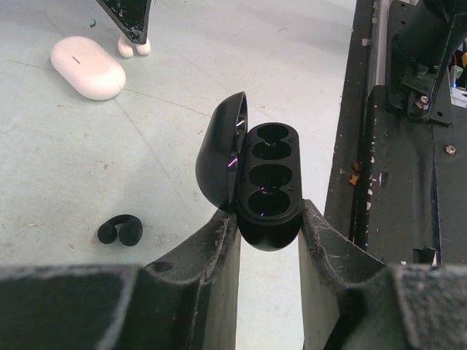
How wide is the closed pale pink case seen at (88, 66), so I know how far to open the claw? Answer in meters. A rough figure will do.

~0.04 meters

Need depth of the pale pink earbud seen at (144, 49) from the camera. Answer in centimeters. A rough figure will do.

~30 centimeters

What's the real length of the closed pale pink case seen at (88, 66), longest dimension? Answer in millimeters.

~63 millimeters

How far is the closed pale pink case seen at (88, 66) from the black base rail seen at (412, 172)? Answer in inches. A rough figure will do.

~11 inches

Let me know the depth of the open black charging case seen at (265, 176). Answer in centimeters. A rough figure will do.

~13 centimeters

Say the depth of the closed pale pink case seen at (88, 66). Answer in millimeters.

~258 millimeters

